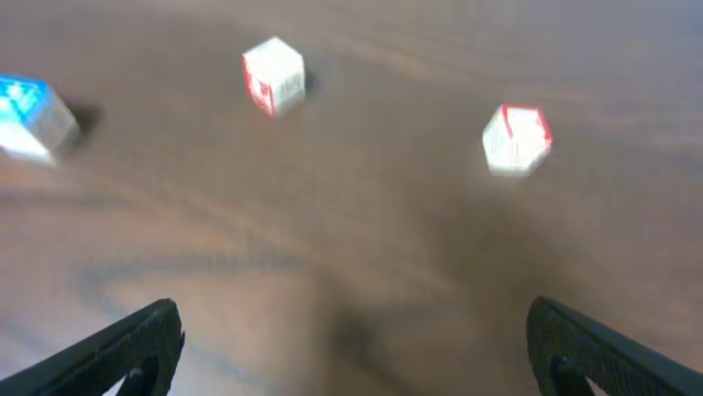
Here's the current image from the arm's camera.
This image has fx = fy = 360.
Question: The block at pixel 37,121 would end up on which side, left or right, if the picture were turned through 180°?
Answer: right

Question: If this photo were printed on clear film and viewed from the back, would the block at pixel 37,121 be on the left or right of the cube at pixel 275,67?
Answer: right

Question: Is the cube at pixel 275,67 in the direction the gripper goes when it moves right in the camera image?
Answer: no

